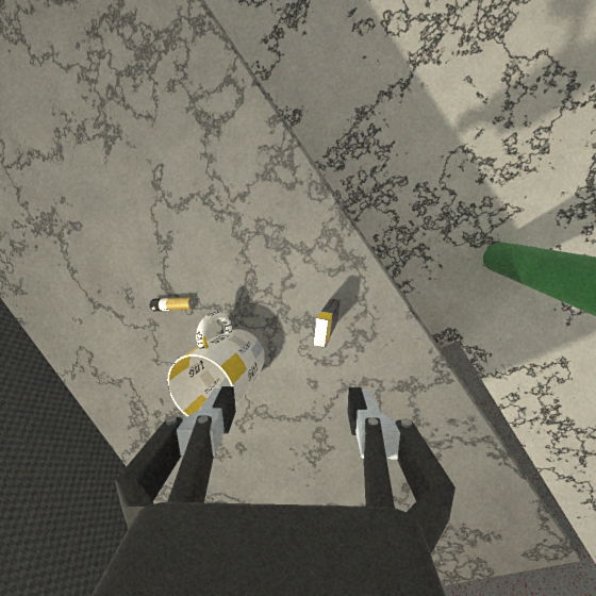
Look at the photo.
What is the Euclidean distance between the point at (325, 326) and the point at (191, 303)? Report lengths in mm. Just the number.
210
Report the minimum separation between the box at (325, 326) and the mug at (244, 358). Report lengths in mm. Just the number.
94
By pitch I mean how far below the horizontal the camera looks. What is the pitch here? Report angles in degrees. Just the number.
69
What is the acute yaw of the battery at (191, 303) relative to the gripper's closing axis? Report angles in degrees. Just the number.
6
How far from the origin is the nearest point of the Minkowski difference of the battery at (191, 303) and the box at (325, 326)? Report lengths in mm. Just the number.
185
